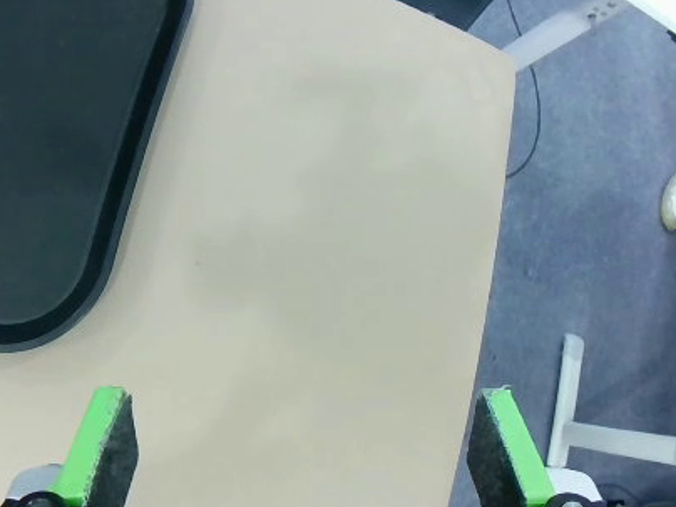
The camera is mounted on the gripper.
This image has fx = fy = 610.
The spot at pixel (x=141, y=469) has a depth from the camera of 30.4 centimeters.
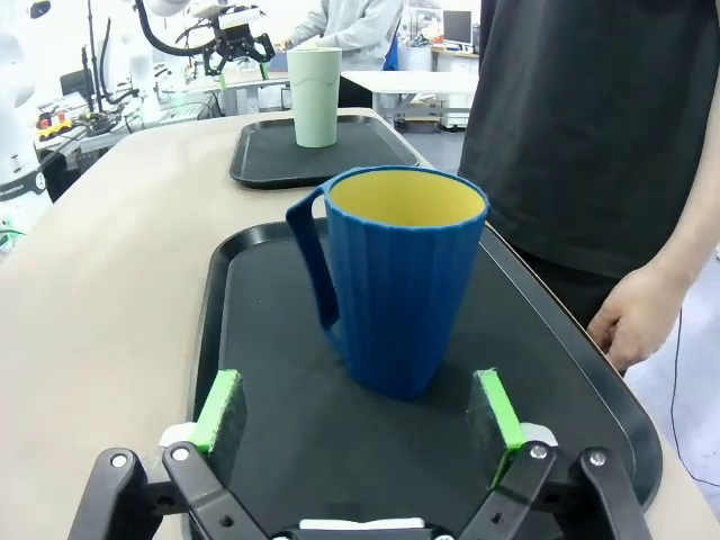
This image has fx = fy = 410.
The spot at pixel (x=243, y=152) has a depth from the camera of 62.1 centimeters.
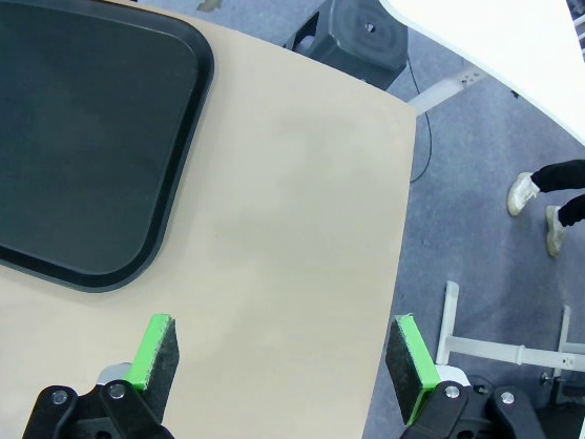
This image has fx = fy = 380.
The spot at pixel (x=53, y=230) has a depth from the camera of 28.0 centimeters.
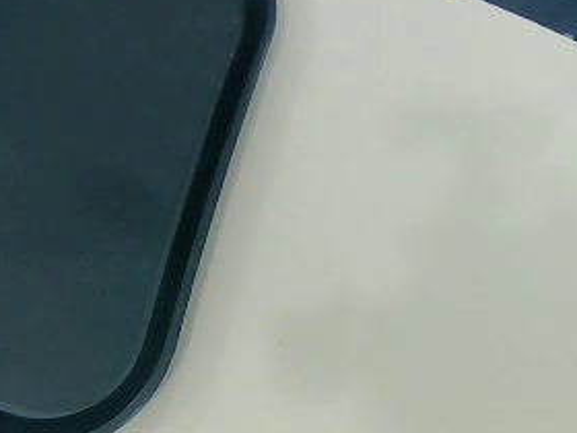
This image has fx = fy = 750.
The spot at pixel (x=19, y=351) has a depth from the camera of 31.1 centimeters.
